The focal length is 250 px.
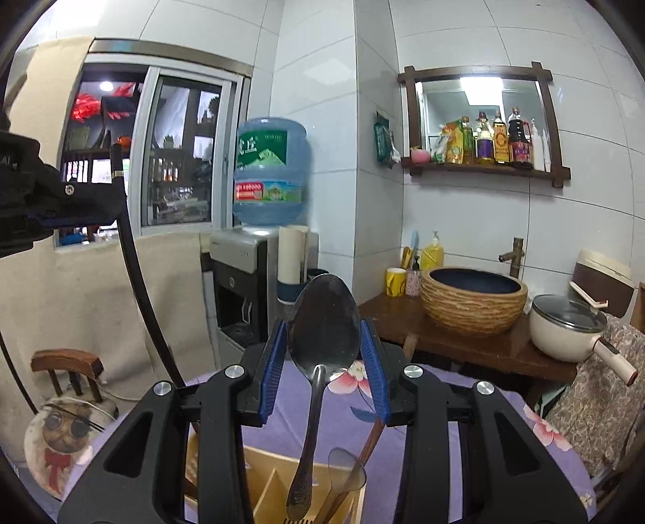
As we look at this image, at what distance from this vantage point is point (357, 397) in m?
0.406

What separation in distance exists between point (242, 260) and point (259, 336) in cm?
26.0

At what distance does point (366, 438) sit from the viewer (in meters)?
0.308

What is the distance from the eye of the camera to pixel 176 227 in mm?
854

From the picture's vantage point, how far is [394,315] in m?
0.806

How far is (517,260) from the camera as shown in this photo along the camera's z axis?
724 millimetres

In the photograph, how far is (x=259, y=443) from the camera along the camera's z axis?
28.6 centimetres

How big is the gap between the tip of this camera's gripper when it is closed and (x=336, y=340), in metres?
0.014

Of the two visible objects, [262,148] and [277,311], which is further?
[277,311]

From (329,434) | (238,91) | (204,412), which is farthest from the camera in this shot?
(238,91)

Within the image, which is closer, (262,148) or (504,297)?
(504,297)

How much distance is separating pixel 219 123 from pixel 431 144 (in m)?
0.948

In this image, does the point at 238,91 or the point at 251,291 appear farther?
the point at 238,91

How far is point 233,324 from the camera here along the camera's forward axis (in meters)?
0.997

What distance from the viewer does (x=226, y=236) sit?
82.4 centimetres

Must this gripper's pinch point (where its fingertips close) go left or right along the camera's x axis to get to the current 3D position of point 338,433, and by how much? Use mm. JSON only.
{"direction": "right", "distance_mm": 24}

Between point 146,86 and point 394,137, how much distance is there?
1.065m

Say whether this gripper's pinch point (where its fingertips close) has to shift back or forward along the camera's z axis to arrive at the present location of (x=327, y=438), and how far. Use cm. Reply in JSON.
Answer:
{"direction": "forward", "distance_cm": 18.1}

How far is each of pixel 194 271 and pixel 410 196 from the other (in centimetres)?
99.4

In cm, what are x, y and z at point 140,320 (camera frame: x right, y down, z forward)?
(-68.2, 22.7, 72.5)

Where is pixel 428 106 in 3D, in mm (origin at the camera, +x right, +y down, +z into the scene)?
(501, -727, 930)

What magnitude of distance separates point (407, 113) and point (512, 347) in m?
1.069

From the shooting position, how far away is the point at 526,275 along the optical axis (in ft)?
2.498

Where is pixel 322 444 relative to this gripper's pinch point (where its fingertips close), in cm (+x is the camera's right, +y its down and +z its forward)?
(0.0, 24.1, 16.9)

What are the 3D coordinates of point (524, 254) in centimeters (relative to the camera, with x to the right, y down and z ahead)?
(82.2, -2.4, 76.0)

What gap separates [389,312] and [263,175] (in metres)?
0.627

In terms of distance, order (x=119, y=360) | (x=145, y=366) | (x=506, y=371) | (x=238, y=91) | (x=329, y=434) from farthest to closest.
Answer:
(x=238, y=91), (x=145, y=366), (x=119, y=360), (x=506, y=371), (x=329, y=434)
